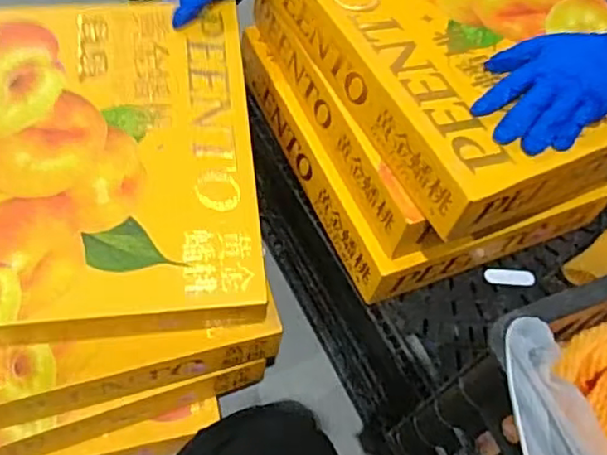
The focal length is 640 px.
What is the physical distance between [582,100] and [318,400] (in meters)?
0.532

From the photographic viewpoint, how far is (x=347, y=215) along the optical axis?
28.95 inches

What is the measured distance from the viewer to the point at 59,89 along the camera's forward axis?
71.6cm

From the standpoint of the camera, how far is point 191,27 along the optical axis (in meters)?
0.771

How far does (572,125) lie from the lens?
62.4 centimetres

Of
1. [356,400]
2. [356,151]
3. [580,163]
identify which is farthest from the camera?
[356,400]

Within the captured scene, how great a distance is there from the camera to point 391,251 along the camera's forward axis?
2.287 ft

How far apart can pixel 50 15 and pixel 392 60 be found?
43.3cm

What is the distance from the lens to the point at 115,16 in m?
0.775

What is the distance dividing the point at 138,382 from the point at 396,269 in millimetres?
305

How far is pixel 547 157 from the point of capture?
0.613m

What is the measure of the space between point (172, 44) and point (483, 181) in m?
0.408

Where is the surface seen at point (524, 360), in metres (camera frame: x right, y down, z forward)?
(0.135, 0.080, 0.415)

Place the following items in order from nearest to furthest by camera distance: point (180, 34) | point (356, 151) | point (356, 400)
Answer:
1. point (356, 151)
2. point (180, 34)
3. point (356, 400)

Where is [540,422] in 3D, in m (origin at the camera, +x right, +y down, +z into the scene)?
(0.141, 0.116, 0.410)

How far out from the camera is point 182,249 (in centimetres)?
66.1

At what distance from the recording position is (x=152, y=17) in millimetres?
778

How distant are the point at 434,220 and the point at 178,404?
393 mm

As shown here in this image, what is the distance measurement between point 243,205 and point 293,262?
0.302 meters

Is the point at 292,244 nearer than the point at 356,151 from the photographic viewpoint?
No

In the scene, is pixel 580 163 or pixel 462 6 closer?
pixel 580 163

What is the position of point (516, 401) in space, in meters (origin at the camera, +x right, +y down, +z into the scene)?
(0.130, 0.106, 0.418)
